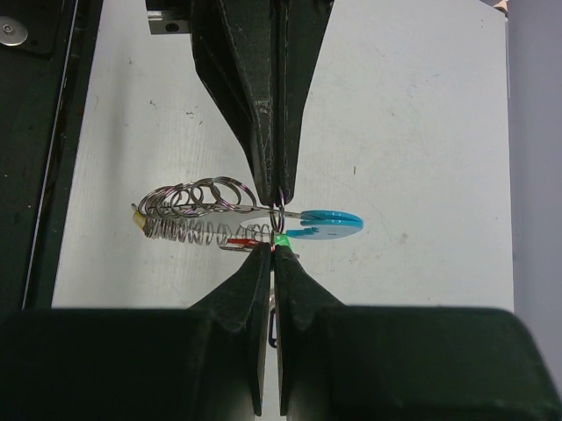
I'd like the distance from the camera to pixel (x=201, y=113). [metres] 0.414 m
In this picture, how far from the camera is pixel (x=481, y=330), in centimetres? 3.2 cm
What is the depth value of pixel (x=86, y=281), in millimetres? 344 mm
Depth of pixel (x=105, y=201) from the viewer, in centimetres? 36.1 cm
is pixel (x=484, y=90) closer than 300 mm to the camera no
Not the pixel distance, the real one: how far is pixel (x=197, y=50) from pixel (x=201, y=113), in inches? 10.5 in
